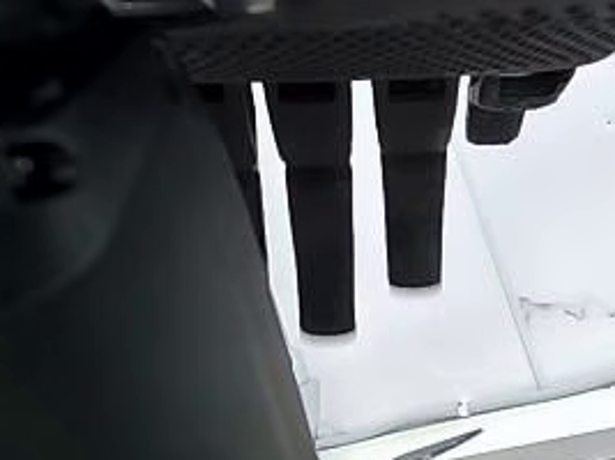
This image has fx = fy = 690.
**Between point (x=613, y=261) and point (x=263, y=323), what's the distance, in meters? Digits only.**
0.355

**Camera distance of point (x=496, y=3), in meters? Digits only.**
0.062

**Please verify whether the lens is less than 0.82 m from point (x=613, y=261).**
yes

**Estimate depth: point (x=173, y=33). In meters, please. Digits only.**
0.065

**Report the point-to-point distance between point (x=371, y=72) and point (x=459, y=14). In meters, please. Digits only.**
0.020

